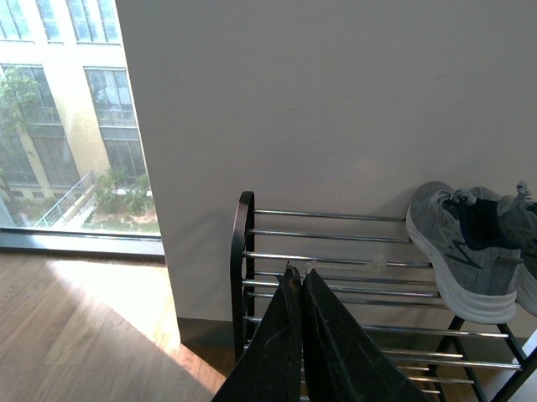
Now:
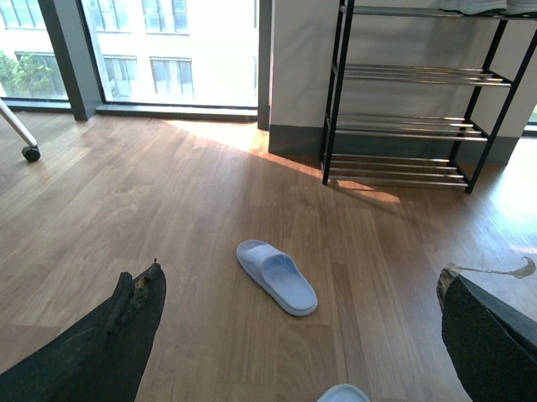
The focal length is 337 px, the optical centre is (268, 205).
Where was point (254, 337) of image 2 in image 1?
hidden
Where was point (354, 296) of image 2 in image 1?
hidden
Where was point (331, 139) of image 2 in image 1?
hidden
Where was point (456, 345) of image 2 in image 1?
on the gripper
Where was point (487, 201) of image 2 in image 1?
hidden
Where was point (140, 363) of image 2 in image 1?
on the gripper
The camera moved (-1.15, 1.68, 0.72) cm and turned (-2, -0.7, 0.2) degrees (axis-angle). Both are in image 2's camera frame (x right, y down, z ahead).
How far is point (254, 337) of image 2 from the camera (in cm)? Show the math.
In image 1: hidden, so can't triangulate
Depth ≈ 65.0 cm
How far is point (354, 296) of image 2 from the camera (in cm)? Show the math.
In image 1: hidden, so can't triangulate
Depth ≈ 73.2 cm
